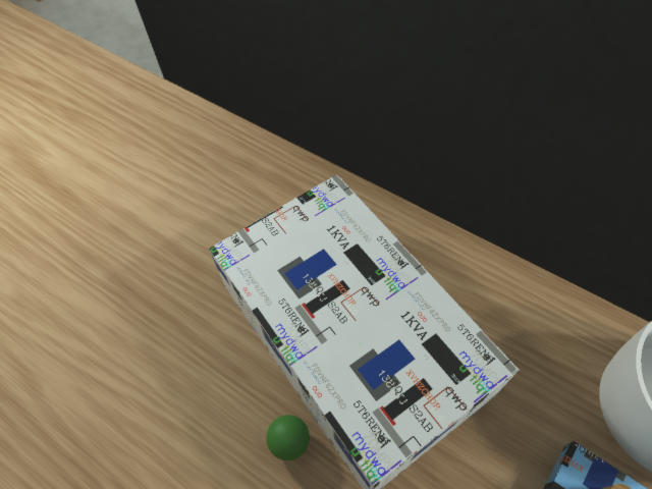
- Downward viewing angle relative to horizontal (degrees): 59
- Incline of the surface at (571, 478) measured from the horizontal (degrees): 0
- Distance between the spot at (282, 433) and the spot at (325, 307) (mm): 116
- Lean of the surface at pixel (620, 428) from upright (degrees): 5
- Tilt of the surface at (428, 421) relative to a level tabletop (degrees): 0
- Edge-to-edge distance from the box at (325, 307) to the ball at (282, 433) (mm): 11
